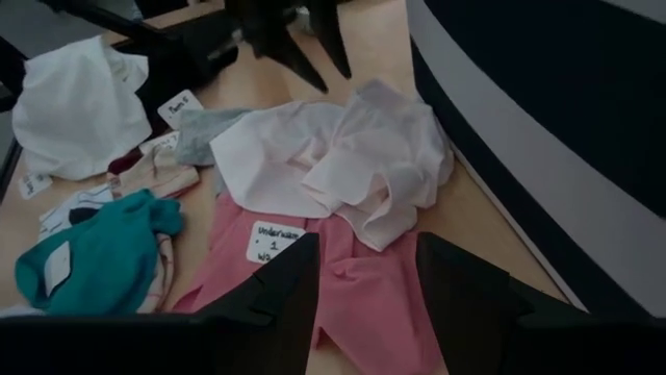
please estimate depth for the pink garment located at (354,292) 239 mm
Quick check: how far is pixel (512,301) from the pink garment located at (354,292)? 185 mm
Please estimate how far pixel (518,175) lies from pixel (338,177). 139 mm
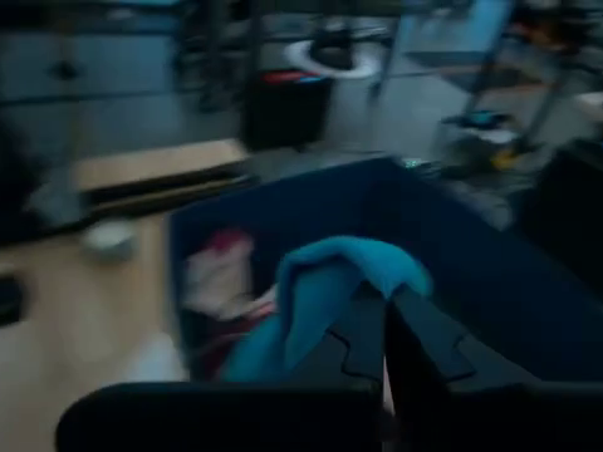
please estimate depth for pixel (245,50) 2368 mm
Quick check: how far is the blue-teal garment located at (334,283) from pixel (65,74)? 2830 mm
Please estimate how far pixel (489,202) lies from pixel (23,155). 2197 mm
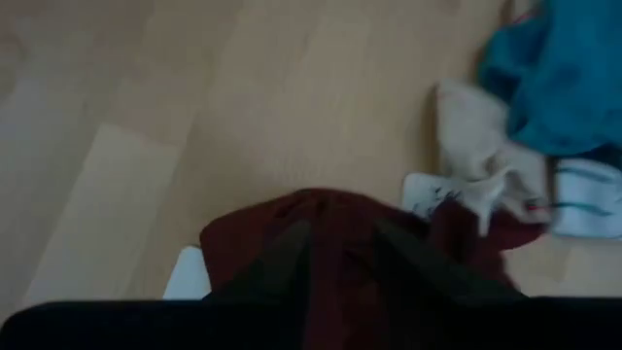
please estimate depth for the cloth located at (341,253) 174 mm
Quick check: how far is the dark red garment located at (330,219) from the cloth located at (341,253)? 20 mm
Please estimate how far pixel (279,203) lies from pixel (313,42). 97 mm
